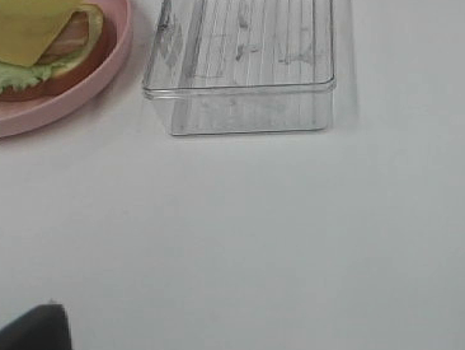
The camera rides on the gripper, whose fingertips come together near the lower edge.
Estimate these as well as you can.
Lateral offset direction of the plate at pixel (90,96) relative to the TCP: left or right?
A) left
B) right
A
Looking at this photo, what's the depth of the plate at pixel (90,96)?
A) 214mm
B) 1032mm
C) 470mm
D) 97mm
C
